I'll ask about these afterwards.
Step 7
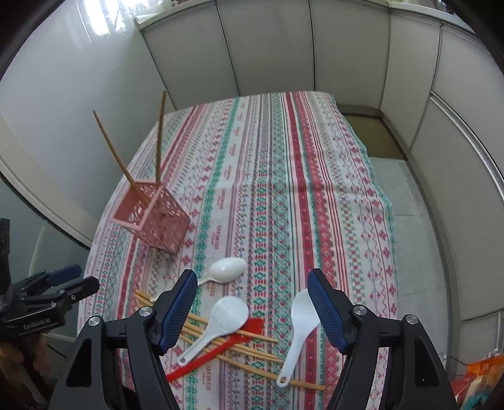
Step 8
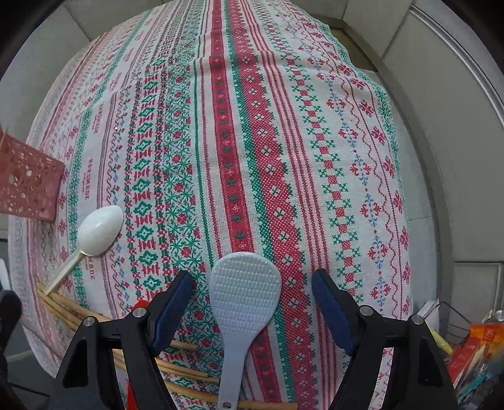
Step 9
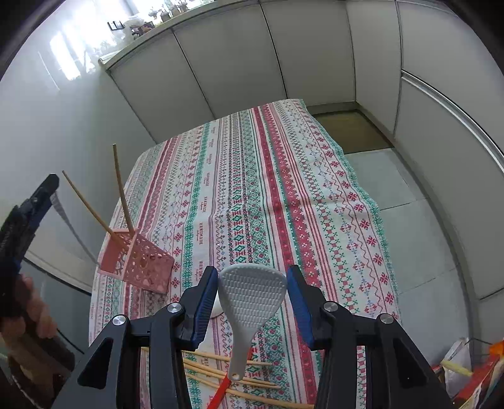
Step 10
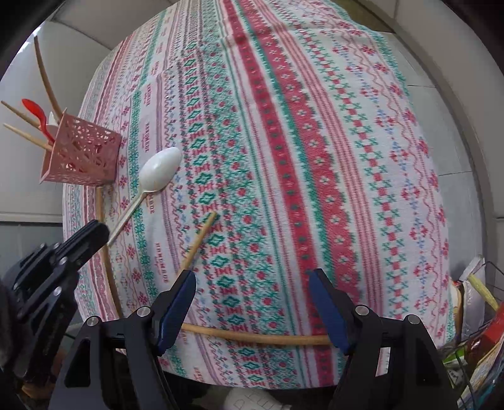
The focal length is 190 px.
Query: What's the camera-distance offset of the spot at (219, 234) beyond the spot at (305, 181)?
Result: Depth difference is 2.1 centimetres.
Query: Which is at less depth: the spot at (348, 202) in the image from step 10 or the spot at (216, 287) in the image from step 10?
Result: The spot at (348, 202) in the image from step 10, by the look of it.
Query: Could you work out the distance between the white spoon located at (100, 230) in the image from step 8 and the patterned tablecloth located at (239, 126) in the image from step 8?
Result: It comes to 13.3 centimetres.
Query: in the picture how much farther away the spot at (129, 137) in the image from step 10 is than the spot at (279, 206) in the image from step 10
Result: That's about 5.4 centimetres.
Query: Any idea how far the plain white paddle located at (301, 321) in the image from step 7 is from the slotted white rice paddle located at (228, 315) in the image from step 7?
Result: approx 9.5 centimetres
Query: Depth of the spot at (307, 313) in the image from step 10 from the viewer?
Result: Close to 13.6 centimetres.
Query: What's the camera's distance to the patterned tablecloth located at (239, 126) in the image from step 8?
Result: 12.9 centimetres.
